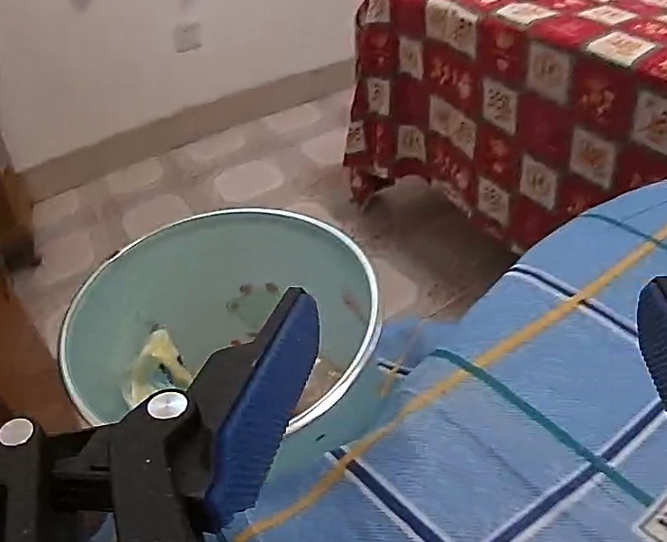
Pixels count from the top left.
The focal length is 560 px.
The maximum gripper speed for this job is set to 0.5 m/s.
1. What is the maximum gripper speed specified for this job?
0.5 m/s.
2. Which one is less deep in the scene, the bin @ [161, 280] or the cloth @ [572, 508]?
The cloth is closer.
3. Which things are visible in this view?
A round container, a blue striped cloth, a patterned cloth covering, a tiled floor, a wall and parts of a gripper are visible.
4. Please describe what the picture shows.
The picture shows a gripper with blue pads in front of a light green, open-topped container holding some discarded-looking items, beside a blue striped cloth and a red and white patterned covering in a room with a tiled floor.
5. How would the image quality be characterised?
Somewhat soft and slightly grainy.
